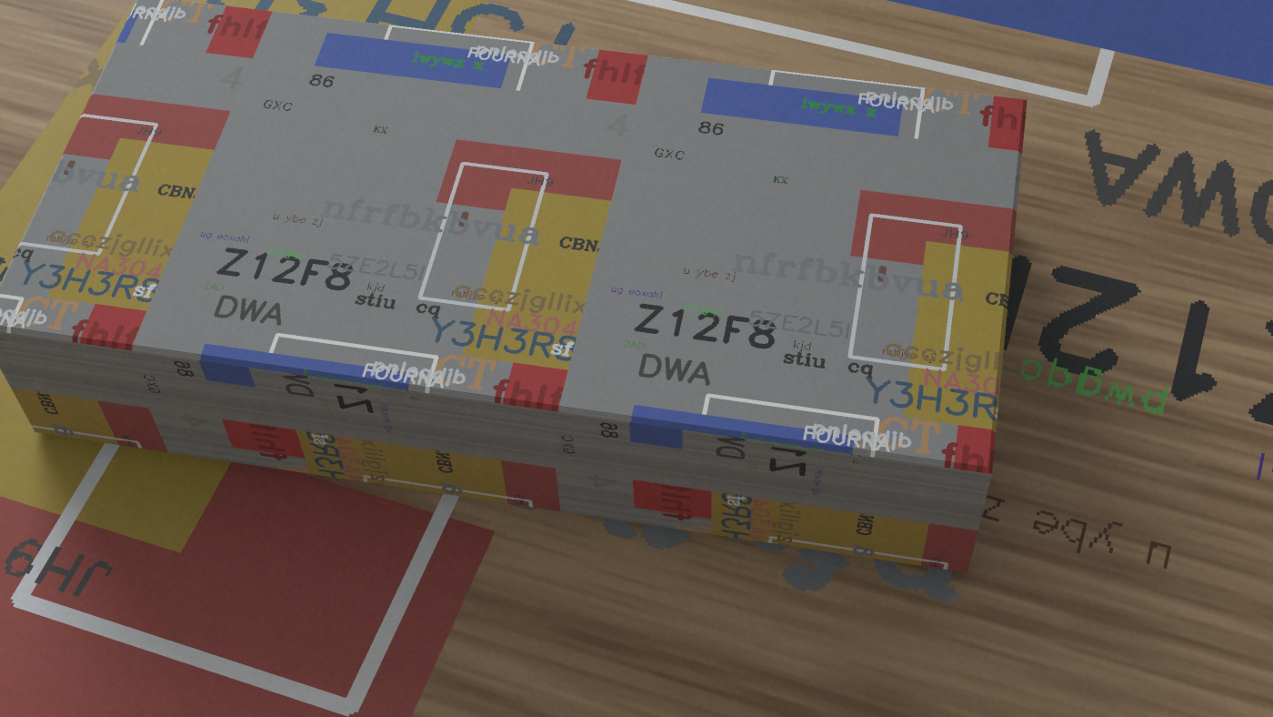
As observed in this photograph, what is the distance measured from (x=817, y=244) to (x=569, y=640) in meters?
0.083

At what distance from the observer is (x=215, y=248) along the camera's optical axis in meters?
0.336

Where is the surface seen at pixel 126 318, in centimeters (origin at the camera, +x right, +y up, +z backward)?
(-9.0, 0.7, -32.8)

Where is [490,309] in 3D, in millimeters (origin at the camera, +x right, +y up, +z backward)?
(-26, 9, -327)

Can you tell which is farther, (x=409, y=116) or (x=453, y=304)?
(x=409, y=116)

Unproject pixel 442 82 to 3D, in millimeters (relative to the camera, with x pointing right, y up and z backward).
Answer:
(-37, 53, -358)

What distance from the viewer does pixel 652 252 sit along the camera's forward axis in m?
0.333

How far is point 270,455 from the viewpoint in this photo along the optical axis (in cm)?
34.6

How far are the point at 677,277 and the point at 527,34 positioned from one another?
108 millimetres

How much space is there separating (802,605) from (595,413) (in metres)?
0.053

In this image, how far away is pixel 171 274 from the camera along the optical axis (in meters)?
0.333

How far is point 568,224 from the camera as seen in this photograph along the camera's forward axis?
0.337 meters

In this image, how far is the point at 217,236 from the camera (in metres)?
0.338

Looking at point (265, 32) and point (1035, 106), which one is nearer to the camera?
point (265, 32)

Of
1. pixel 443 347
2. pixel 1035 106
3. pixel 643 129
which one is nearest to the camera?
pixel 443 347

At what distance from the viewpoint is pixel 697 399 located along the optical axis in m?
0.314

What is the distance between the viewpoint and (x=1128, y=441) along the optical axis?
349 millimetres

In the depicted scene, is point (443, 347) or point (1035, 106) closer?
point (443, 347)

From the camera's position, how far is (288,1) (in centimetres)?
42.3

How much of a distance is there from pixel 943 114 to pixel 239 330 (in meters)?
0.136

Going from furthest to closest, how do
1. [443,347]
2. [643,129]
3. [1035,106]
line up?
1. [1035,106]
2. [643,129]
3. [443,347]

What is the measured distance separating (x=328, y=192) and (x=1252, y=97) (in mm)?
198
